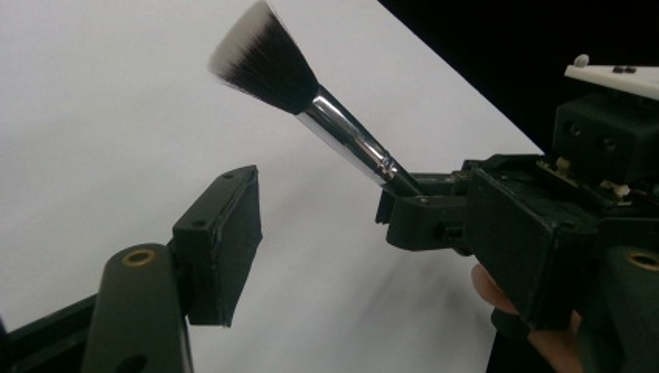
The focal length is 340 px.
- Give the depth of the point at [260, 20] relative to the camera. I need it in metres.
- about 0.094 metres
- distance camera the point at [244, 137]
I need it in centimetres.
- about 25.1 centimetres
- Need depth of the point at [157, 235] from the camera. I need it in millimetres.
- about 189 millimetres
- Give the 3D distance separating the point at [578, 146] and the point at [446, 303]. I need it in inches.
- about 5.7 inches
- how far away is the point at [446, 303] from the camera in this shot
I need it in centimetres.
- about 25.7 centimetres
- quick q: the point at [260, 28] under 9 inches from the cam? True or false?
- true
